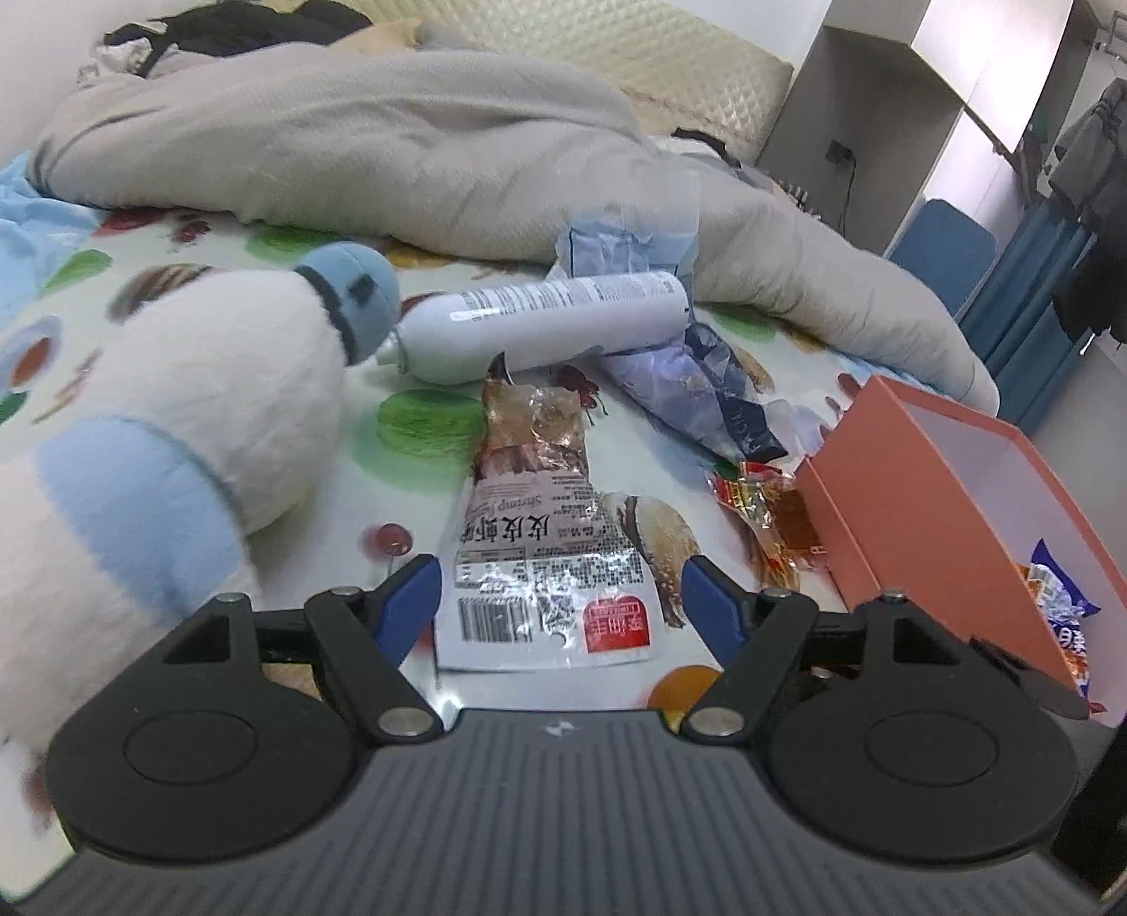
[request] What does the white spray bottle located at (x=542, y=325) measure across, in millimeters?
[reply] 57
[request] Can you tell me whether the grey duvet located at (x=422, y=155) or the white spray bottle located at (x=542, y=325) is closer to the camera?
[reply] white spray bottle
[request] How far off is the blue-purple facial tissue pack located at (x=696, y=394) from whoever took this picture, in millimeters?
[reply] 361
[request] Estimate the distance that separates the grey duvet located at (x=422, y=155) and the white spray bottle located at (x=542, y=325). Answer in millimeters.
[reply] 238
